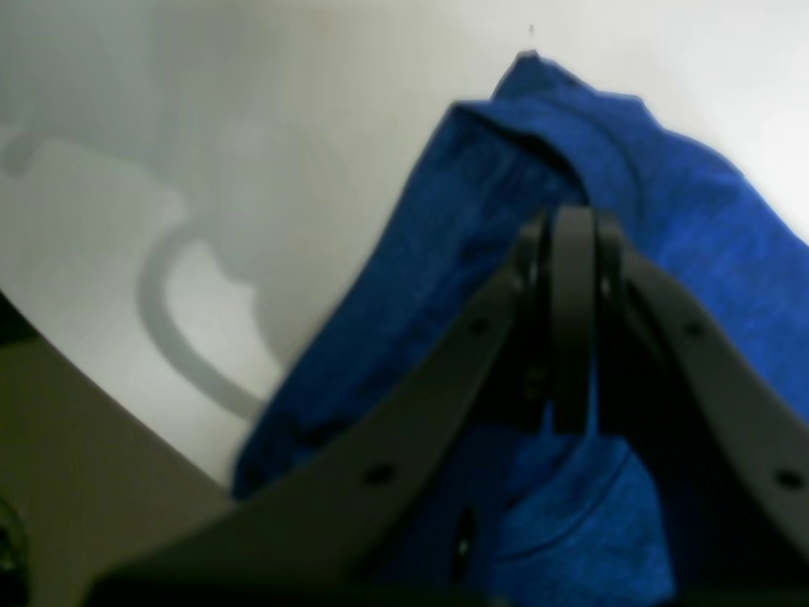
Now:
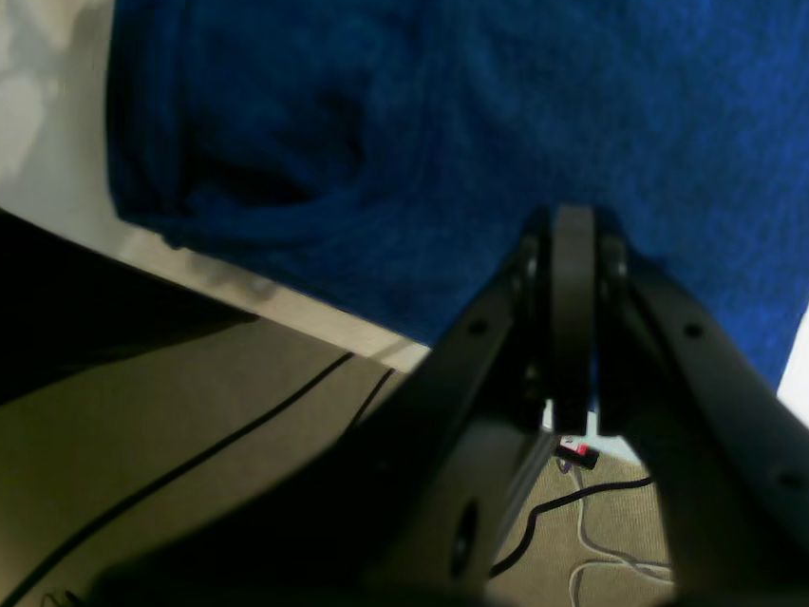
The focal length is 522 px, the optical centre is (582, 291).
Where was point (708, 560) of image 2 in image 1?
on the gripper
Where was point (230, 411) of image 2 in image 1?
hidden
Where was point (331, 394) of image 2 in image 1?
hidden
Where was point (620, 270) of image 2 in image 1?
on the gripper
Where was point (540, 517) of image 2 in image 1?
hidden
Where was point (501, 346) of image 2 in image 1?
on the gripper
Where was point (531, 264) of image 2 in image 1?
on the gripper
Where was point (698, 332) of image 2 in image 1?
on the gripper
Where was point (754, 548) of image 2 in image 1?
on the gripper
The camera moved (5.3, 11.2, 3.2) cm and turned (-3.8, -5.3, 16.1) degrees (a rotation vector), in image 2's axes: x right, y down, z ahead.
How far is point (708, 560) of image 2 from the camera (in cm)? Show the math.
Same point in image 1: it moves with the camera, so can't triangulate
Depth by eye ≈ 6.8 cm
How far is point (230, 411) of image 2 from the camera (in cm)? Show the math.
Same point in image 1: hidden, so can't triangulate
Depth by eye ≈ 126.3 cm
